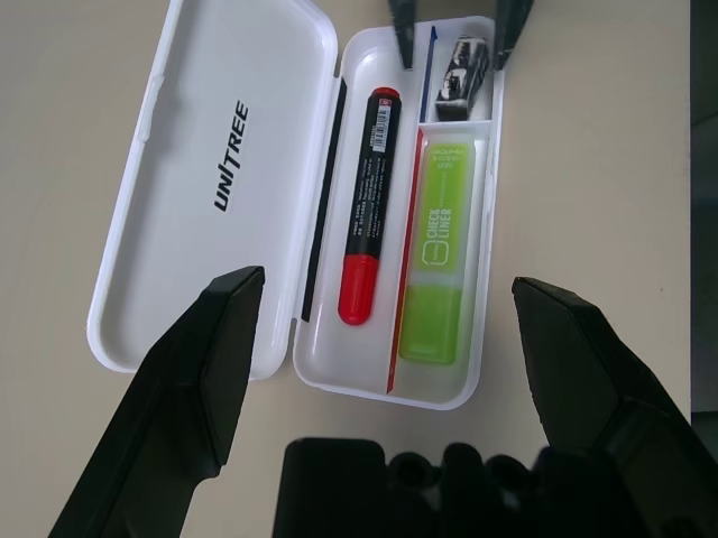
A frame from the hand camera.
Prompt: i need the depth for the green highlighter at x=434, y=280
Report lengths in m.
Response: 0.201 m

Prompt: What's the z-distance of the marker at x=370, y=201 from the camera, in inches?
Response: 8.6 in

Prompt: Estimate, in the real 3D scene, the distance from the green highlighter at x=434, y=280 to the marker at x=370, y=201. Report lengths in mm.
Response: 51 mm

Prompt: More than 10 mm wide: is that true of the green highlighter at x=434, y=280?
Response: yes

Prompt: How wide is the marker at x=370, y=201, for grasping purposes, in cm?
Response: 1.6 cm

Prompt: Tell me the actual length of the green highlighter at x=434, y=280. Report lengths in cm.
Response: 10.5 cm

